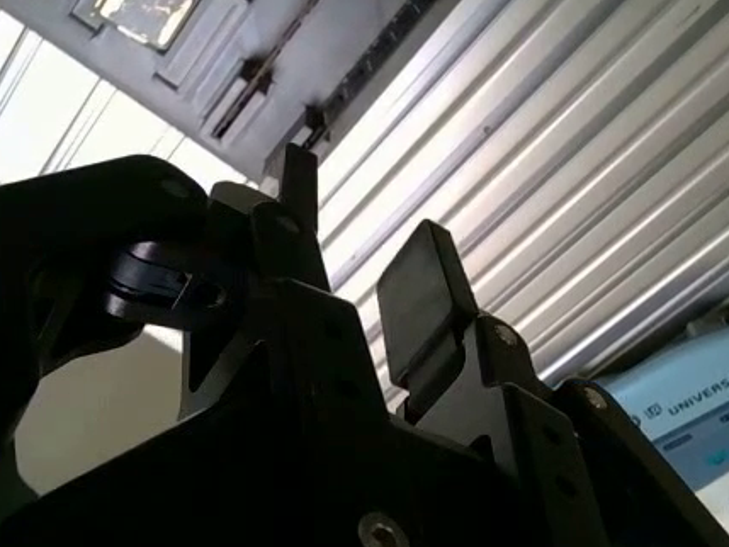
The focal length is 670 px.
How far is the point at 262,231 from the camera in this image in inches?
4.33

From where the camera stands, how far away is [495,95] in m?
0.321

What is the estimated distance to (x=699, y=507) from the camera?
0.102 m

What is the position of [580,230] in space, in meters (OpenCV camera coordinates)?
(0.114, -0.023, 0.364)

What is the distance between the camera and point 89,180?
9.5 cm

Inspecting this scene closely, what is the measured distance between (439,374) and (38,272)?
0.074 m

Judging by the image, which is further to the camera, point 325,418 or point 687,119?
point 687,119

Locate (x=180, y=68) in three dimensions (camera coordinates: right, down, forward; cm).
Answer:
(-8.3, -9.2, 29.5)

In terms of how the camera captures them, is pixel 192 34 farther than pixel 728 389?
No

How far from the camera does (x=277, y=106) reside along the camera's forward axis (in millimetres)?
314

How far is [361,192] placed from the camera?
0.347 m

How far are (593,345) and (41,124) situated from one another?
32.9cm

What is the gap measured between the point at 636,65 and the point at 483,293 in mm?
141

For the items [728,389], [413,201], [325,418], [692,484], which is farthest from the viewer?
[692,484]

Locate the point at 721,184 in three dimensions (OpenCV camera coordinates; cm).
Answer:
(18.2, -4.6, 35.1)

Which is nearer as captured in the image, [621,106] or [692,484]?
[621,106]

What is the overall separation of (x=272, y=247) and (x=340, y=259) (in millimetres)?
262

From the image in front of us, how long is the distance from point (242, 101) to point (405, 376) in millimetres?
193

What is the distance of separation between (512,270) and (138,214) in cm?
30.3

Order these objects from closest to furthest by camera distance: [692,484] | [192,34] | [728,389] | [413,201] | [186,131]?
[192,34] < [186,131] < [413,201] < [728,389] < [692,484]

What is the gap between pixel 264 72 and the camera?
0.974ft

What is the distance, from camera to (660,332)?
0.403 meters

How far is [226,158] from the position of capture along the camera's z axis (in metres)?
0.329
